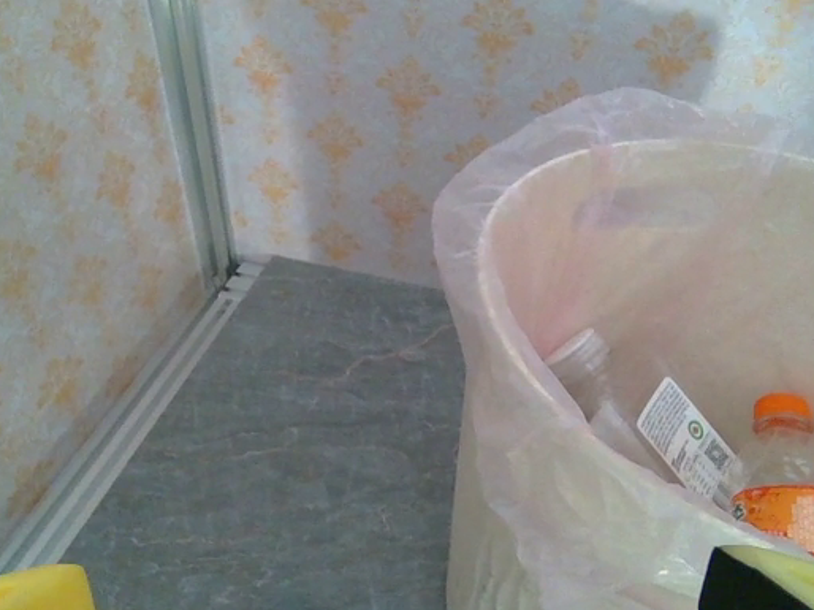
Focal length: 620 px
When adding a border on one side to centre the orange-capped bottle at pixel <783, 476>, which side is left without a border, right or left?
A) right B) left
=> B
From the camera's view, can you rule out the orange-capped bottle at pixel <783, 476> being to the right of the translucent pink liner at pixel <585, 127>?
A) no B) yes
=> A
